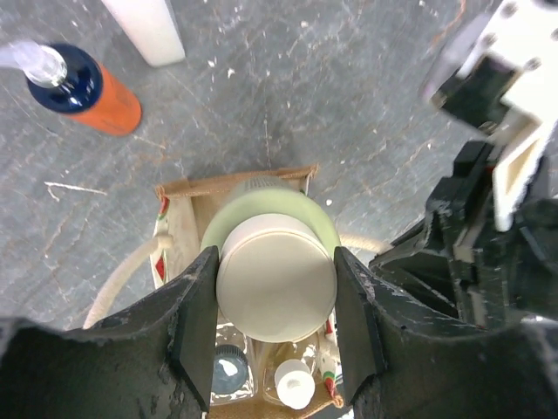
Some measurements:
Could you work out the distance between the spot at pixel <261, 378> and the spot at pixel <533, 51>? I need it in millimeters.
278 millimeters

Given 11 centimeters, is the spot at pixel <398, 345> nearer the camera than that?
Yes

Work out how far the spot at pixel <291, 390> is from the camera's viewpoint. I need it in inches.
10.2 inches

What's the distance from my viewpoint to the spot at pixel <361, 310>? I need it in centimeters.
8.7 centimeters

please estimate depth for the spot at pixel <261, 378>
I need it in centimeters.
28.3 centimeters

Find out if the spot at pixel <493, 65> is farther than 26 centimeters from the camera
No

